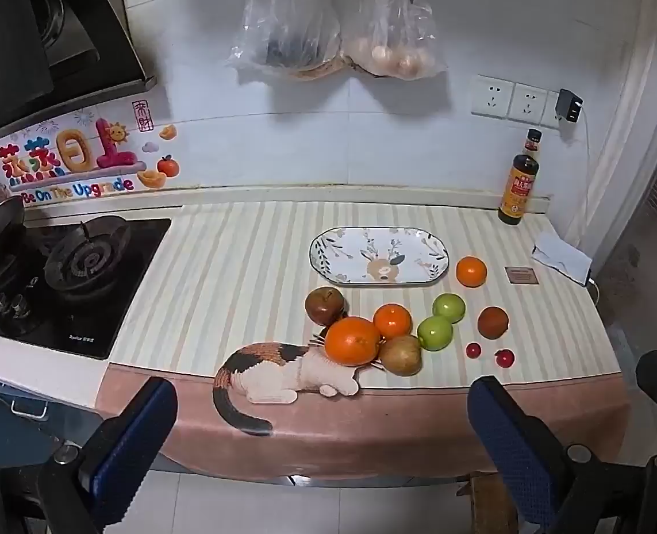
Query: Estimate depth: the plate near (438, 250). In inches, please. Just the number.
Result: 28.1
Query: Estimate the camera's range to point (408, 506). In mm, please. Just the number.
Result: 1011
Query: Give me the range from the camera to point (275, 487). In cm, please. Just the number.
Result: 106.6
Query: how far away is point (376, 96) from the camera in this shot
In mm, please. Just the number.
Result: 676
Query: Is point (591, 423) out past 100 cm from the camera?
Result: No
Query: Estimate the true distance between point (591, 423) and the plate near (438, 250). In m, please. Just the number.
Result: 0.478
